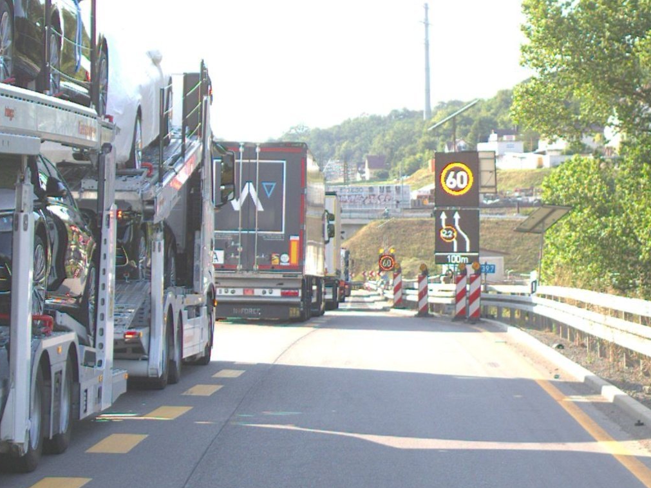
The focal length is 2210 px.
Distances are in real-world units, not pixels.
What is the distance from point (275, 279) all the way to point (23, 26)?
116ft

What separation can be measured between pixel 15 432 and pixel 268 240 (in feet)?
118

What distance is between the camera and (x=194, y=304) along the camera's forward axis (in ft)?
77.5

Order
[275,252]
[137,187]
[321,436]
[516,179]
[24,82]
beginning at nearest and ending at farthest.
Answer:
1. [24,82]
2. [321,436]
3. [137,187]
4. [275,252]
5. [516,179]

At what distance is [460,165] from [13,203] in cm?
5257

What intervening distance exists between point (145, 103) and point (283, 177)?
27453 mm

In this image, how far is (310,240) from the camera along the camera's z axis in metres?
48.9

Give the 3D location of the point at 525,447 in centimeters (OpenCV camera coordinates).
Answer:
(155, 157, 1716)

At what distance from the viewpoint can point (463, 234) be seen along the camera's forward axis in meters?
67.3

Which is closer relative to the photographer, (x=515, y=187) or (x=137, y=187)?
(x=137, y=187)

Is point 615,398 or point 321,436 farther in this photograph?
point 615,398

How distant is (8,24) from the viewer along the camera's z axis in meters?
13.6

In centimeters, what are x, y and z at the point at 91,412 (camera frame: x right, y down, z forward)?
(-170, 122, 1600)

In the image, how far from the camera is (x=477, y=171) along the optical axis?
67.2 meters

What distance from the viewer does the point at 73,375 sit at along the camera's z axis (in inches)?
588

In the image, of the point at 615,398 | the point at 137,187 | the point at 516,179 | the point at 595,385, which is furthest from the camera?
the point at 516,179

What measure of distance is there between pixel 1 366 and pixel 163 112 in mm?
9706

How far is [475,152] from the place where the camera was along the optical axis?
67.2 m

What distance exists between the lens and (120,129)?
1868 cm

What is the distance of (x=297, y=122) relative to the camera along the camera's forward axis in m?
49.1

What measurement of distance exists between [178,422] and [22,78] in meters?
5.53

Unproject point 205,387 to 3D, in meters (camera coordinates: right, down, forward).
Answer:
(-1.29, 1.53, 23.72)

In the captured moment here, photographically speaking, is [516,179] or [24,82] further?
[516,179]
